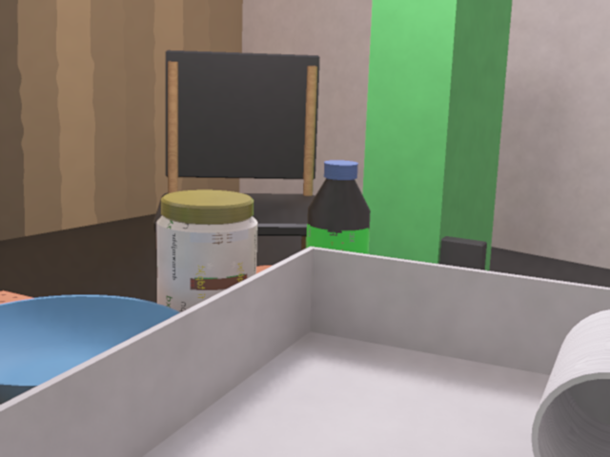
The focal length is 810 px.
- the surface at (16, 369) distance from viewpoint (centimeters): 57.7
- estimated depth of the jar at pixel (203, 246) (centimeters): 61.9
- the surface at (204, 76) z distance from camera (centimeters): 220.2
- the surface at (461, 395) or the surface at (508, 12) farther away: surface at (508, 12)
